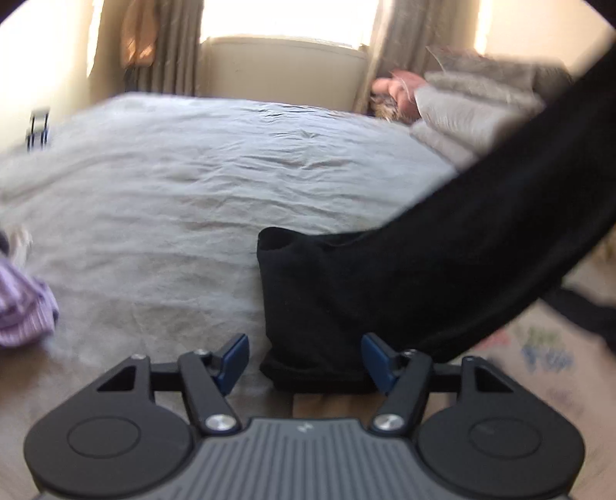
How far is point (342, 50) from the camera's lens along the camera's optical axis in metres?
1.792

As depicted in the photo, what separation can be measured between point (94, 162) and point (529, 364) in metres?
0.664

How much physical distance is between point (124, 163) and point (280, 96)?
2.066 meters

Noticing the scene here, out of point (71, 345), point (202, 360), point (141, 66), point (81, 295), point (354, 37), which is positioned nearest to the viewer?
point (202, 360)

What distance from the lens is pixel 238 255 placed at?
0.242 meters

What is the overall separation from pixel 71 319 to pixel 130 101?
4.480ft

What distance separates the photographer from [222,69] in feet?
6.059

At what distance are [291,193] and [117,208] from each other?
0.716 feet

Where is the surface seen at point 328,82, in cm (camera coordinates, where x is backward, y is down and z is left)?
(-195.1, -152.3, -19.4)

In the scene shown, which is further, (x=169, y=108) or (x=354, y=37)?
(x=354, y=37)

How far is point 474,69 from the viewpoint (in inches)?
27.19

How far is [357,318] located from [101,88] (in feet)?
8.293

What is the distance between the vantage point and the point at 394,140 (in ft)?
2.757

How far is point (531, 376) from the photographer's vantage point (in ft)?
0.551

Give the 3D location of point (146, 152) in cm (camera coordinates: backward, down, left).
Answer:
(-44.0, -21.9, 29.1)

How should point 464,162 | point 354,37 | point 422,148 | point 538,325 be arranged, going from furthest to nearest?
1. point 354,37
2. point 422,148
3. point 464,162
4. point 538,325

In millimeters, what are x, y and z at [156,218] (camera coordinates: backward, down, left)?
(-270, -55, 154)

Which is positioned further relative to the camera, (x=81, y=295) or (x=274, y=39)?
(x=274, y=39)

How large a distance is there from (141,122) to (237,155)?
49.0cm

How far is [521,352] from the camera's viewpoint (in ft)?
0.617

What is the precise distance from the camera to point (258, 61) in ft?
6.025

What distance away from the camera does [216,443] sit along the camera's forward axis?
5.3 centimetres

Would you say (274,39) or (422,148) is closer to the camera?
(422,148)
